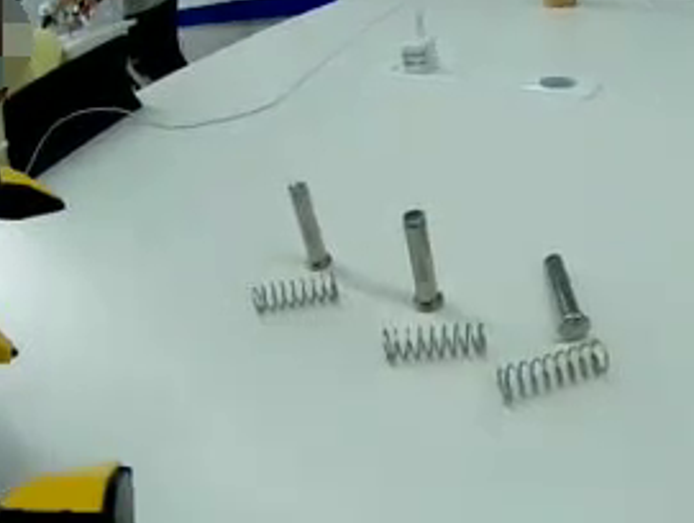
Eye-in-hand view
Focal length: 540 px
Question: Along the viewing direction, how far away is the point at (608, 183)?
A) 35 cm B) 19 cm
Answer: A)

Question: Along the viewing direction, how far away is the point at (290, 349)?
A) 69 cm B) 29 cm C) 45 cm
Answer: B)

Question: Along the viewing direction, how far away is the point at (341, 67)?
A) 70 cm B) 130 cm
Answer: A)

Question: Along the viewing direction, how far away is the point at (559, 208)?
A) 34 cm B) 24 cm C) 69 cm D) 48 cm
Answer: A)

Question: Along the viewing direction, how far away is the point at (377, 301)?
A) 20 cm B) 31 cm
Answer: B)

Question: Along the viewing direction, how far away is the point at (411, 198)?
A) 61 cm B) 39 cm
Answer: B)

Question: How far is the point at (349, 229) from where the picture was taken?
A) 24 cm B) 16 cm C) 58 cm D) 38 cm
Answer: D)

